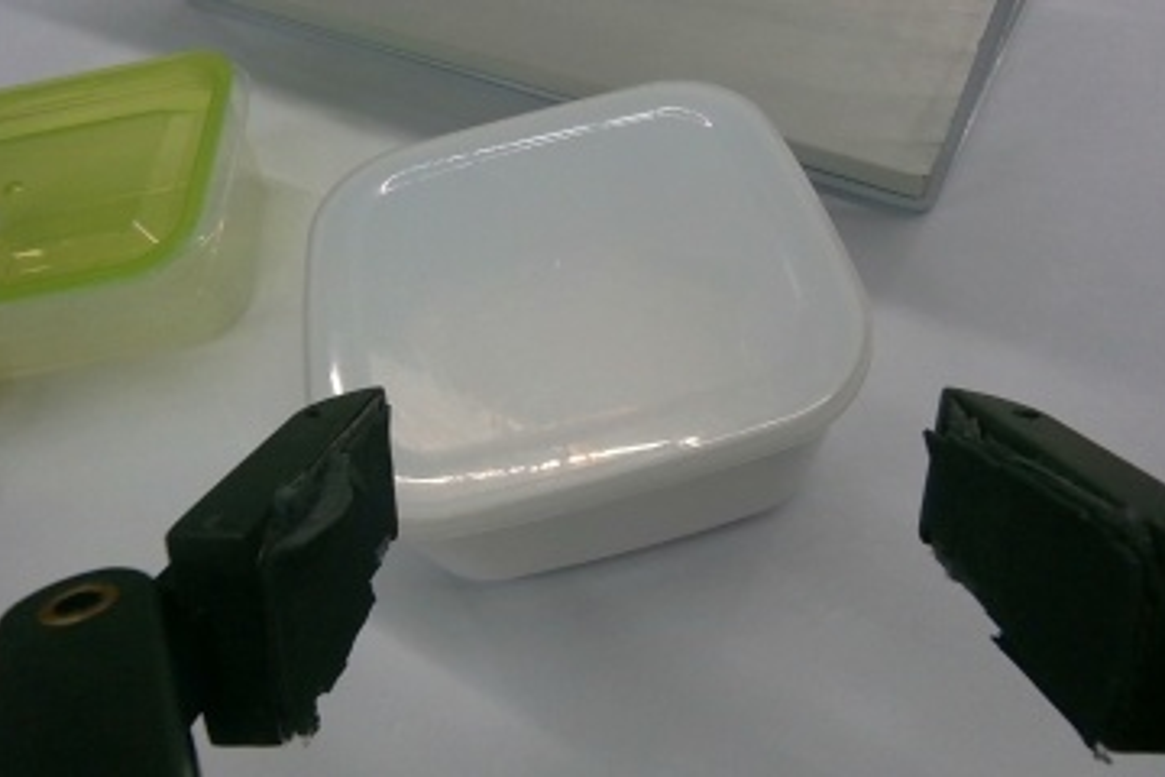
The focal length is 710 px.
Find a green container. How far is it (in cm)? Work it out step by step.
Pixel: (56, 195)
Opposite edges: (49, 82), (103, 361)
Size in pixels = sqrt((103 - 49)**2 + (361 - 82)**2) = 284 px
True size ~ 10.7 cm
Distance from the camera = focal length * true size / size in pixels = 710 * 10.7 / 284 = 26.7 cm
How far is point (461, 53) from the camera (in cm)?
30.3
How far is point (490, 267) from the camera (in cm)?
16.9
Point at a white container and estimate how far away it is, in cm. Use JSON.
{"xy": [584, 276], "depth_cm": 16.4}
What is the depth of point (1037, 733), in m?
0.165
